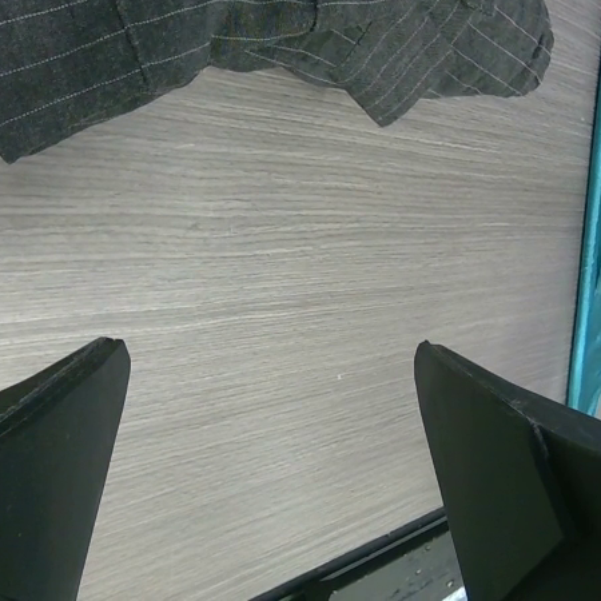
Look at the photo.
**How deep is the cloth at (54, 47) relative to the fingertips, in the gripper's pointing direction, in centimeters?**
6.4 cm

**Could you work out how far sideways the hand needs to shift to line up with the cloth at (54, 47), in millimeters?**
left 60 mm

